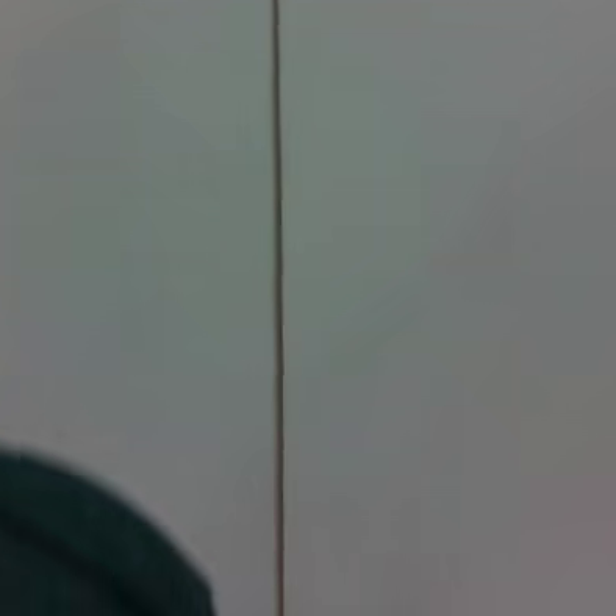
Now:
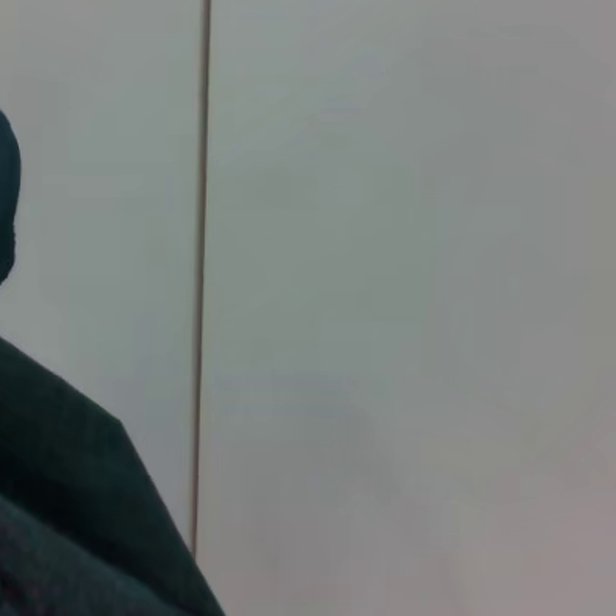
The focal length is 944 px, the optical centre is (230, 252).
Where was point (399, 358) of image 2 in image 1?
[474, 549]
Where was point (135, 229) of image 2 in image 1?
[221, 427]
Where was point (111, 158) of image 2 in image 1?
[199, 363]
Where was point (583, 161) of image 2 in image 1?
out of view
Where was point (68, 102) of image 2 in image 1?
[159, 314]
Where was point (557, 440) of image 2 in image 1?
out of view
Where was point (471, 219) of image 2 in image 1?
[531, 415]
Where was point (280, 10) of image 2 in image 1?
[344, 231]
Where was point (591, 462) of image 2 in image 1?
out of view
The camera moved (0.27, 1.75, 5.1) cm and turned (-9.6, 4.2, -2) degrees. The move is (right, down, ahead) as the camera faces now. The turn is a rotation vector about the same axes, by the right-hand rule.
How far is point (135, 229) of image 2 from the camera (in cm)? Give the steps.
Same point in image 1: (221, 427)
Lens distortion: small
Without the rotation = (221, 427) rotated by (9.6, -4.2, 2) degrees = (149, 266)
Shift in y = 266 - 229 = 37 px
Pixels from centre = 266 - 252 = 14 px
Depth = (focal length * move down - pixels from centre * move ahead) / shift = (944 * 1.75 - 14 * 5.1) / 37 = (1652 - 71.4) / 37 = 1580.6 / 37 = 42.7 cm
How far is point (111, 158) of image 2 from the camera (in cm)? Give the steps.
Same point in image 1: (199, 363)
Lens distortion: small
Without the rotation = (199, 363) rotated by (9.6, -4.2, 2) degrees = (129, 202)
Shift in y = 202 - 158 = 44 px
Pixels from centre = 202 - 252 = -50 px
Depth = (focal length * move down - pixels from centre * move ahead) / shift = (944 * 1.75 - (-50) * 5.1) / 44 = (1652 - (-255)) / 44 = 1907 / 44 = 43.3 cm
